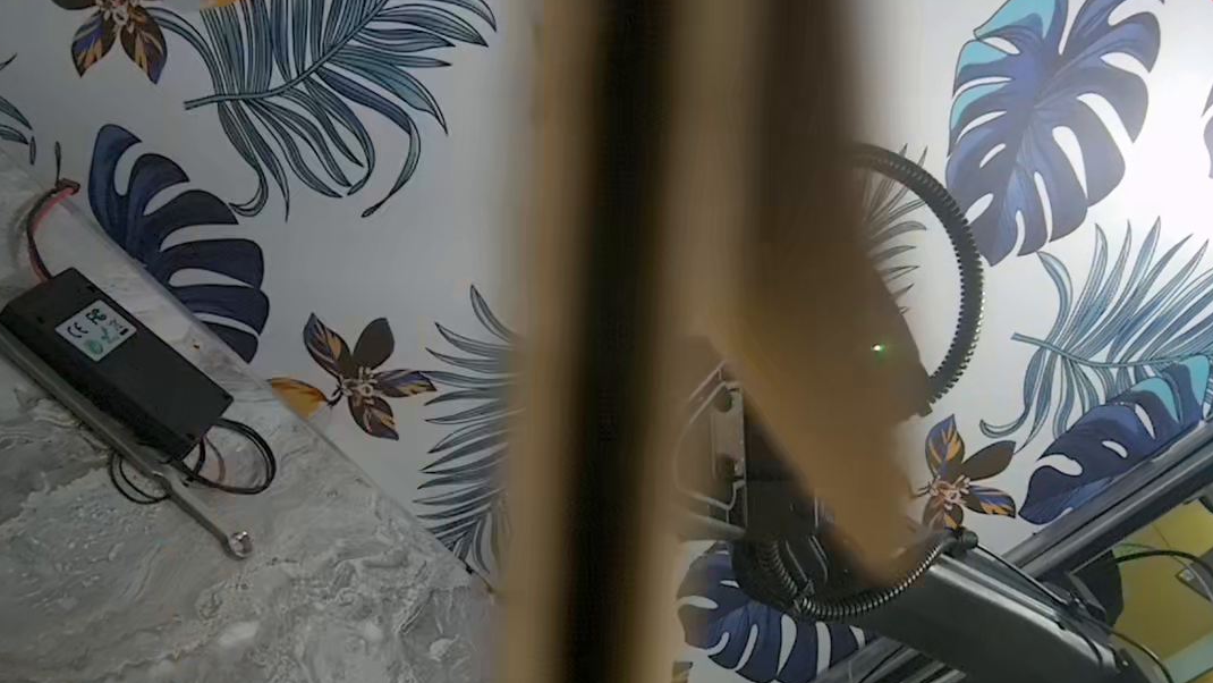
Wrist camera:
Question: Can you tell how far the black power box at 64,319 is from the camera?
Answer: Approximately 50.9cm.

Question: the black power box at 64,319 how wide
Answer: Probably around 6.4cm.

